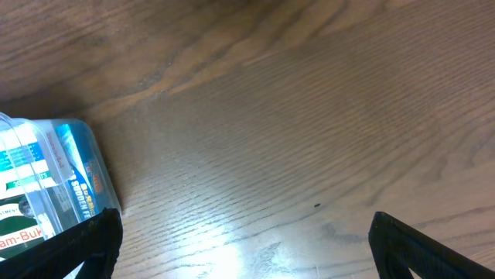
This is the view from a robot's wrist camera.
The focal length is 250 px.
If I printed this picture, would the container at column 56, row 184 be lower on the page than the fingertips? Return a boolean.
False.
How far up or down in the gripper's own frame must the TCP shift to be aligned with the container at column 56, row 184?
Down: 42 millimetres.
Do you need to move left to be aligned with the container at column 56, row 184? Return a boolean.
True
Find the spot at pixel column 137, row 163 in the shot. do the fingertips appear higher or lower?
Lower.
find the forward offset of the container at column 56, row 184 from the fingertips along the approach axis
Roughly 88 millimetres.
